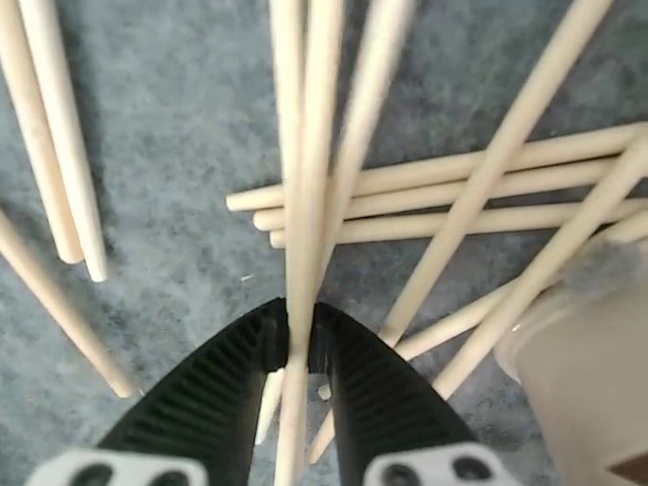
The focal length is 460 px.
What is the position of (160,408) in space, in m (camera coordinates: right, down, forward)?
(-0.033, 0.031, 0.088)

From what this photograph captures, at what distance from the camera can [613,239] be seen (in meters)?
0.115

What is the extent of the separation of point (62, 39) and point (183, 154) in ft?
0.107

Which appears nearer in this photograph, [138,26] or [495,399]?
[138,26]

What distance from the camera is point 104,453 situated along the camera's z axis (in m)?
0.075

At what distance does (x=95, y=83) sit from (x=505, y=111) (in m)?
0.090

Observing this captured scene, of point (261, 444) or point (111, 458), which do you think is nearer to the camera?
point (111, 458)

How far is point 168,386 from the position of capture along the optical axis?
0.093 meters

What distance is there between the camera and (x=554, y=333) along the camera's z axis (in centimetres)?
12.1

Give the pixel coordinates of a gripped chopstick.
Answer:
(310, 183)

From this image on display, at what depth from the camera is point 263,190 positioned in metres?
0.111

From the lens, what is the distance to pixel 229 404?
9.3cm

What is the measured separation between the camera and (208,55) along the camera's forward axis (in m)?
0.096

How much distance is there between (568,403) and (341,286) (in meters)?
0.062

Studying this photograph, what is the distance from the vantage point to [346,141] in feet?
0.337

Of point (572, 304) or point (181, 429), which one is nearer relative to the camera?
point (181, 429)

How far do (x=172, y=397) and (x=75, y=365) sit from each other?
0.241 feet

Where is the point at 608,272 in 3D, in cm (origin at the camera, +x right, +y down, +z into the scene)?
(7.0, 0.7, 11.6)
